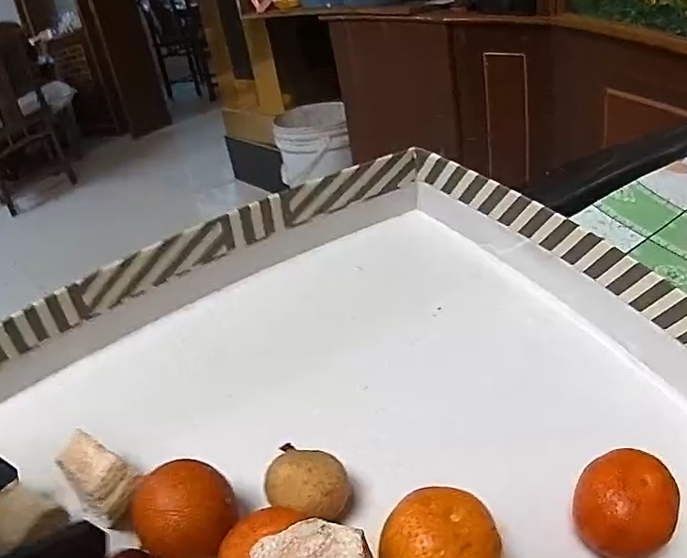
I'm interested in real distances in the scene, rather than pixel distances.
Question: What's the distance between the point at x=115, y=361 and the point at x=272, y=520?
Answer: 0.125 m

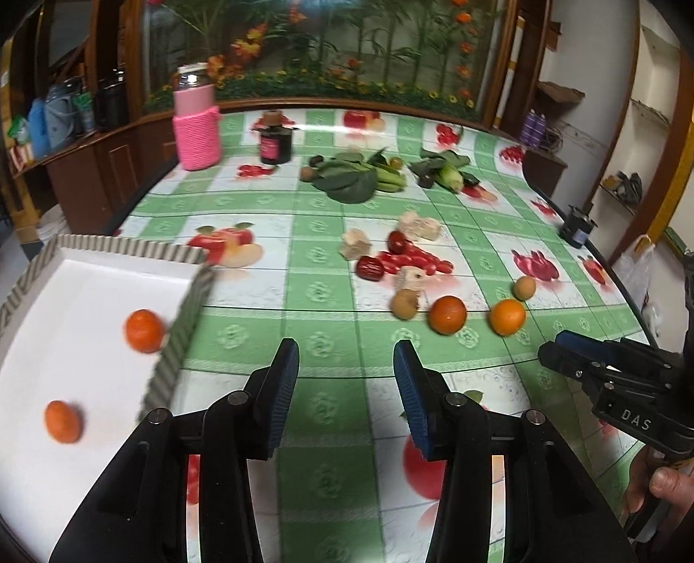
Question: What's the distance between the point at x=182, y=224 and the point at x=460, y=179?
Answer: 0.421 m

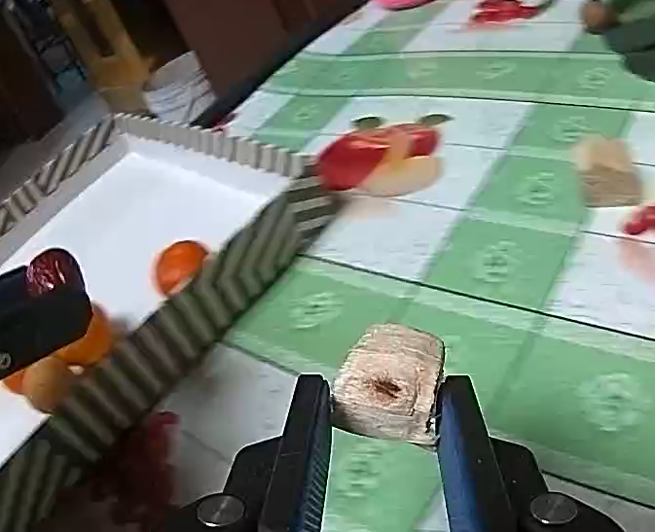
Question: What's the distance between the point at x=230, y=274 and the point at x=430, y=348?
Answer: 0.164 m

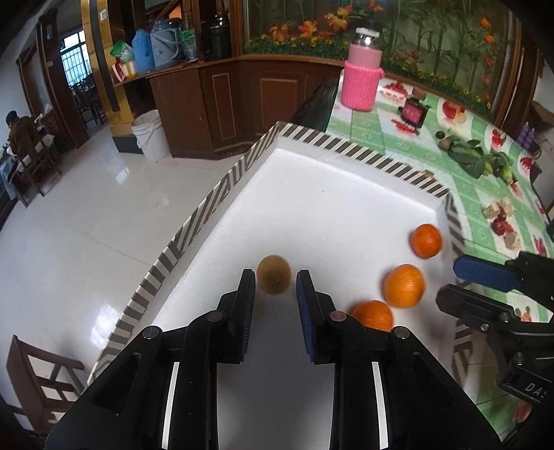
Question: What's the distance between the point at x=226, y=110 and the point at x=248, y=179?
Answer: 1.297 m

